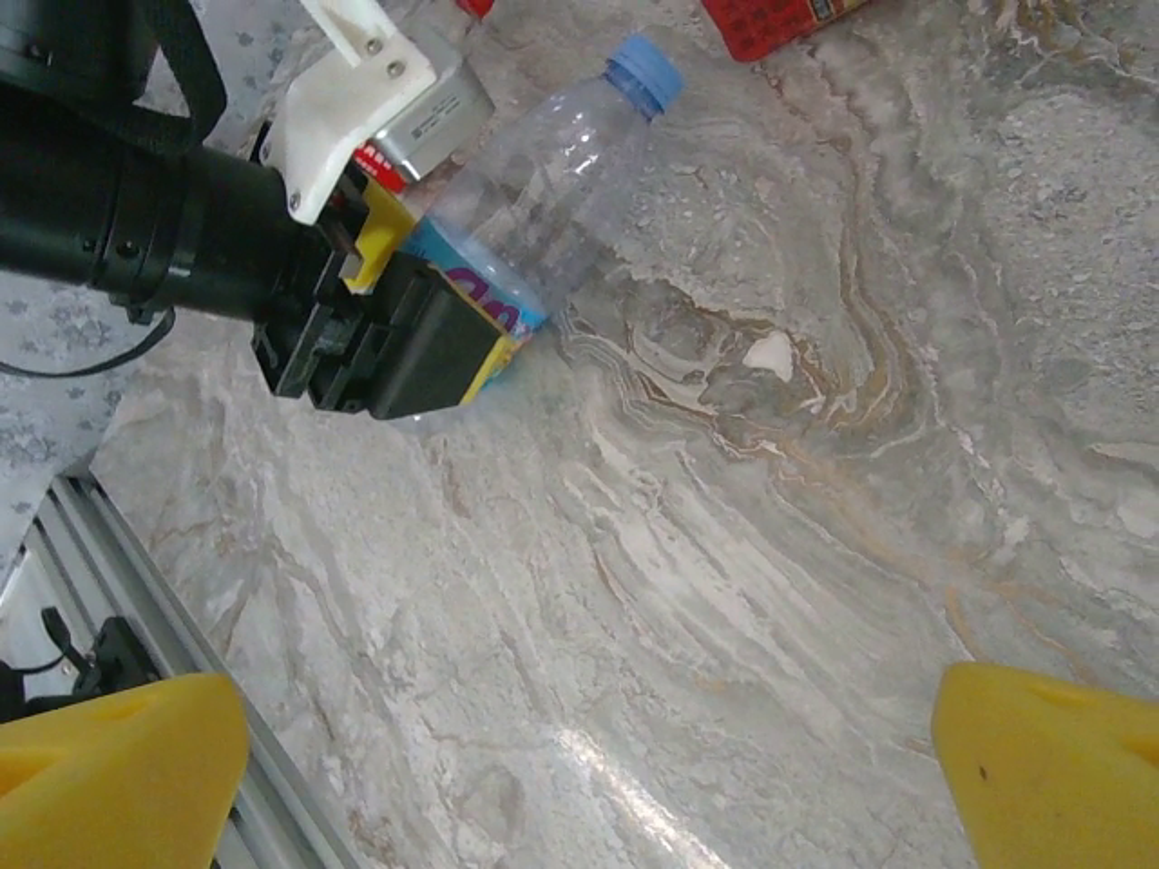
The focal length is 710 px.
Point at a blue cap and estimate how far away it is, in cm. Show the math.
Position in the image: (638, 55)
Endpoints: (624, 42), (676, 96)
Apparent span = √((676 - 624)² + (96 - 42)²) = 75 px
Actual span ≈ 3.0 cm
Depth = focal length · actual span / apparent span = 710 · 3.0 / 75 = 28.4 cm
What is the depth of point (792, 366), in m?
0.271
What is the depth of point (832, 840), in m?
0.225
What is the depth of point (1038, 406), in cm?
22.2
